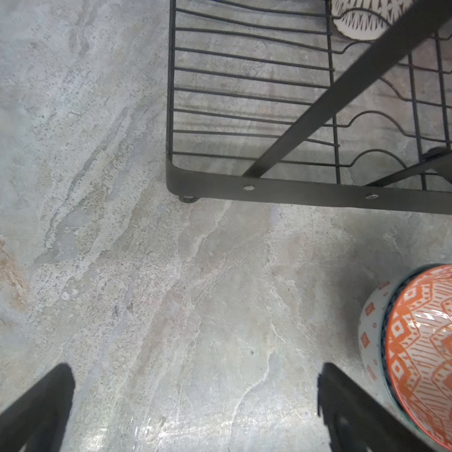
Relative to the end effector, the rack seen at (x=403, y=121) falls on the right.
The fingertips would draw even with the rack after a forward move of 225 mm.
In the camera picture, the jaws need to travel toward the rack by going up.
